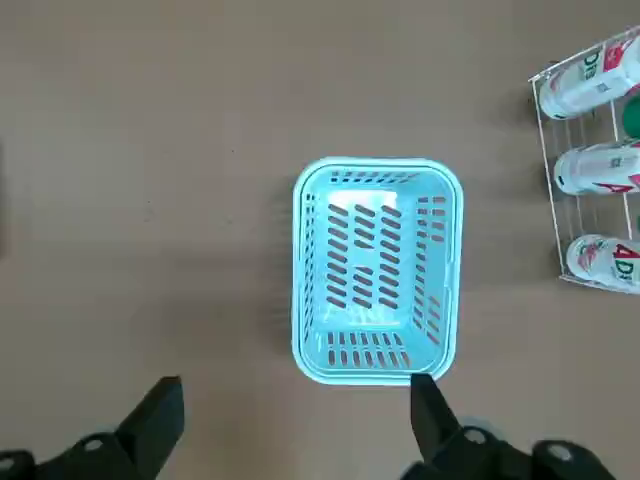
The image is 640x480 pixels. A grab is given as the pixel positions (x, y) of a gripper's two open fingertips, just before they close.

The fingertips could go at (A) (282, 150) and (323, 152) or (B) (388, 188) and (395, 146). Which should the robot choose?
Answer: B

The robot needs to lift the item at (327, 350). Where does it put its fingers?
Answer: [[277, 235], [322, 242]]

